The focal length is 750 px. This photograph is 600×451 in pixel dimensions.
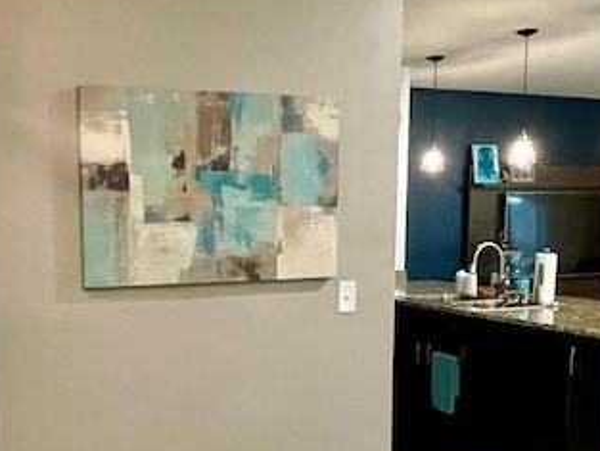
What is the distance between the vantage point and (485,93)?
293 inches

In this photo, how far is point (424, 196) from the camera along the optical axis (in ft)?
23.2

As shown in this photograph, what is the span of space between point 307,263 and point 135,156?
75 centimetres

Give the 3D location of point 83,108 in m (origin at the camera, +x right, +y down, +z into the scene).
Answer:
(-0.70, -0.38, 2.37)

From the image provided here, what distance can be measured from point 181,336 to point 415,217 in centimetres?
469

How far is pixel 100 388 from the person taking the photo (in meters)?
2.44

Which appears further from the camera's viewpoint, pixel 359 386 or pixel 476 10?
pixel 476 10

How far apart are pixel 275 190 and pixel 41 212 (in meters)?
0.82

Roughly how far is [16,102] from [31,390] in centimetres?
93

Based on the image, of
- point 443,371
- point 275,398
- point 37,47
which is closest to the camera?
point 37,47

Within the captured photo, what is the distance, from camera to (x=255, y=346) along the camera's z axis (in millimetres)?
2719

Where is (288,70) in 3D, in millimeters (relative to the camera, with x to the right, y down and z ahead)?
(-50, -553, 2754)

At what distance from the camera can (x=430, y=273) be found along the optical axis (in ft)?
23.4

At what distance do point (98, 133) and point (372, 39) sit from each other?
3.70ft

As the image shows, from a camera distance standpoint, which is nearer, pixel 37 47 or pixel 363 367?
pixel 37 47

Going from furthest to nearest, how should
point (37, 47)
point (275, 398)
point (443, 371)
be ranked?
point (443, 371), point (275, 398), point (37, 47)

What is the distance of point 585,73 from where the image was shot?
6737 mm

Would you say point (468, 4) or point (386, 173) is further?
point (468, 4)

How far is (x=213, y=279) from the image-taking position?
8.51 ft

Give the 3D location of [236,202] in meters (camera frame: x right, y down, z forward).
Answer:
(-0.23, -0.08, 2.62)

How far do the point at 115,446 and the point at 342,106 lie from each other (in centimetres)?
148

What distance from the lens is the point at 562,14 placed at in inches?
186

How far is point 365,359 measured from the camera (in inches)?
116
